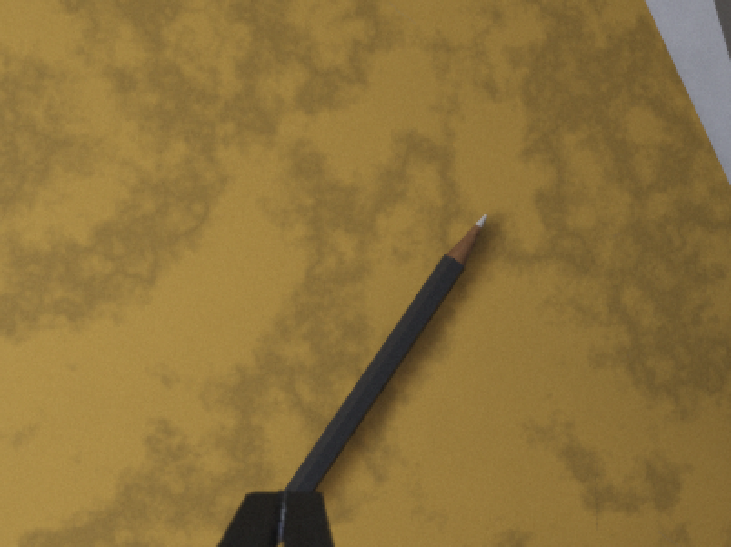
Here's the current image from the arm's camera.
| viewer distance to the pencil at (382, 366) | 25 cm. |
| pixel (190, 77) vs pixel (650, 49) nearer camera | Pixel (190, 77). |
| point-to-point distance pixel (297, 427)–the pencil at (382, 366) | 4 cm. |
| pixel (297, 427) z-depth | 25 cm. |
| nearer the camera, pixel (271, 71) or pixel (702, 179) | Pixel (271, 71). |
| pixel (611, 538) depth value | 28 cm. |
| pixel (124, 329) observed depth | 24 cm. |
